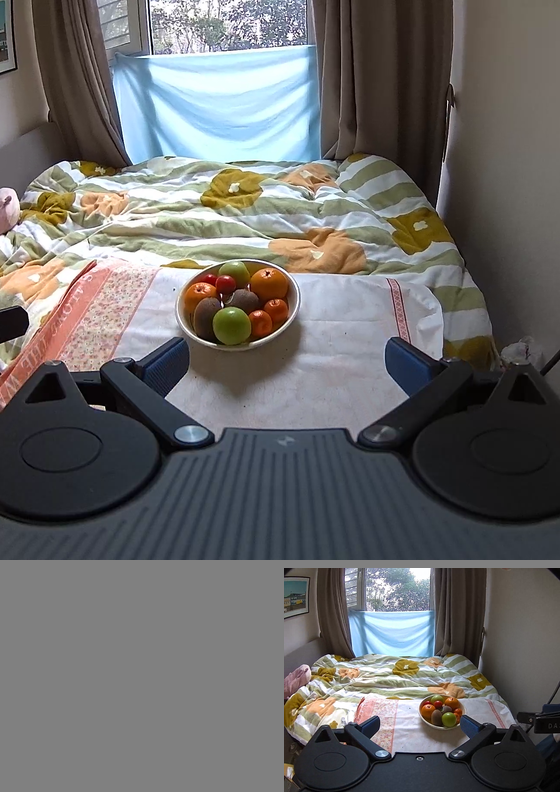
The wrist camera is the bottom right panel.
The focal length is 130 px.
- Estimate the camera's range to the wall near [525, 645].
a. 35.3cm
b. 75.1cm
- b
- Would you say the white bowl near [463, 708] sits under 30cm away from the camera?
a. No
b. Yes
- a
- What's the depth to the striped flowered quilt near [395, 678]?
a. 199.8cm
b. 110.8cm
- b
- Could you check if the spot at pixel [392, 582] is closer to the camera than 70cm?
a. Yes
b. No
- b
